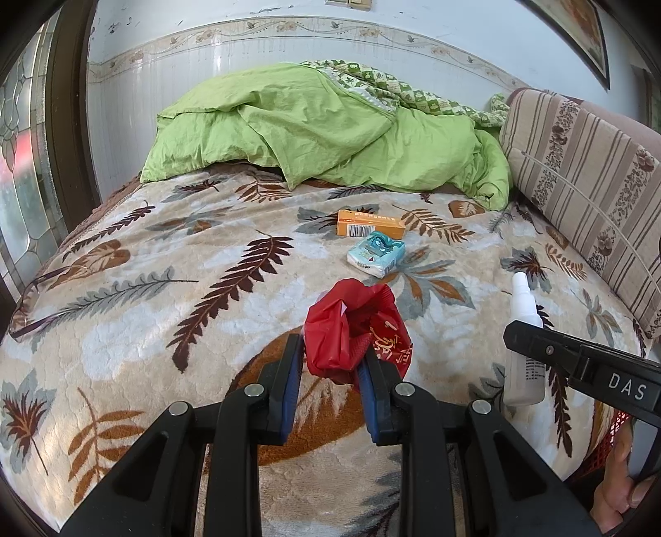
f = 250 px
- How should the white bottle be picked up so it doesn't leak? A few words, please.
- Hold it upright, squeezing gently.
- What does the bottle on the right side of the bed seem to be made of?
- The bottle seems to be made of plastic.
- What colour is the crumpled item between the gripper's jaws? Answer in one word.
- Red
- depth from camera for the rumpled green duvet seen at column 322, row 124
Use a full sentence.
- The distance between the lens and the rumpled green duvet seen at column 322, row 124 is 510 millimetres.
